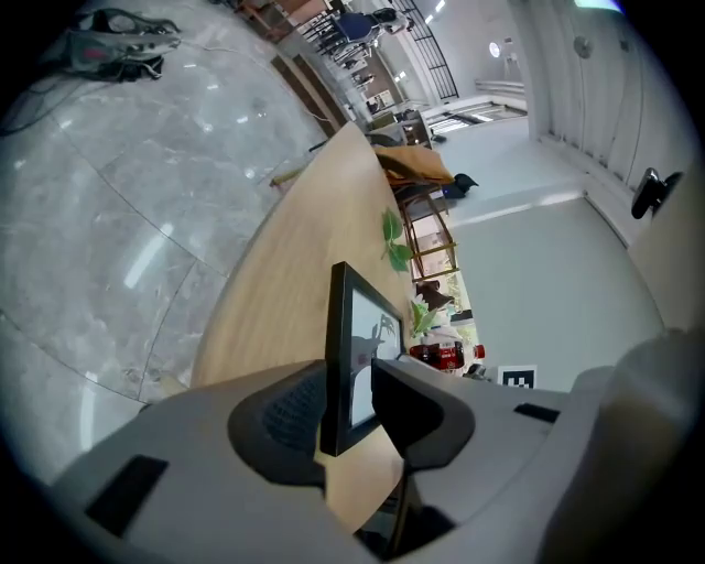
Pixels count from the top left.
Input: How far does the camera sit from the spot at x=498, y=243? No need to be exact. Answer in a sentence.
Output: It's 120 centimetres away.
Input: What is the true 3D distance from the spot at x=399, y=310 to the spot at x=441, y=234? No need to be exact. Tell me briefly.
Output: Looks like 101 centimetres.
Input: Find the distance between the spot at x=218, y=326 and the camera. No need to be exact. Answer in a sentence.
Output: I'd estimate 7 centimetres.
